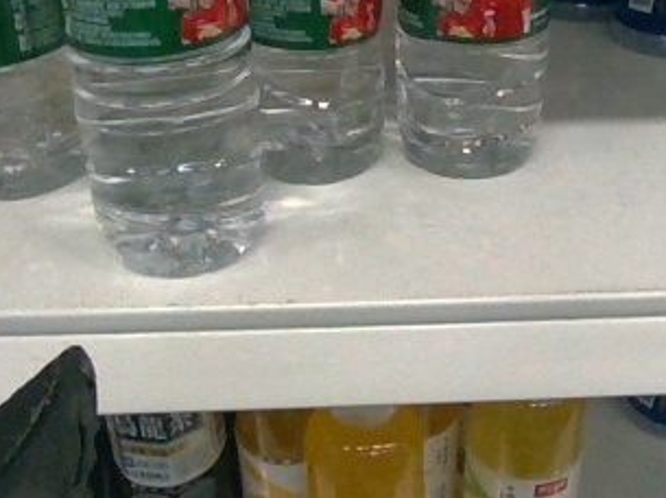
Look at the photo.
Which one is less deep in the scene, the point at (402, 352) or the point at (44, 481)?
1. the point at (44, 481)
2. the point at (402, 352)
1.
Would you say the point at (660, 472) lies more than 40 centimeters from where the camera is?
1. Yes
2. No
1.
Estimate the camera's range to the point at (621, 151).
1. 38.6 centimeters
2. 77.1 centimeters
3. 19.3 centimeters
1.
How far back from the lens is the point at (127, 110)?
1. 27.7 centimeters
2. 8.6 centimeters
3. 15.4 centimeters
1.
Looking at this photo, what's the depth of the point at (68, 138)?
1. 78.6 centimeters
2. 36.2 centimeters
3. 370.0 centimeters
4. 170.5 centimeters
2.
Find the distance between the point at (381, 363) and the camera.
1. 44.4 centimeters
2. 20.6 centimeters
3. 65.1 centimeters
4. 30.2 centimeters
4.
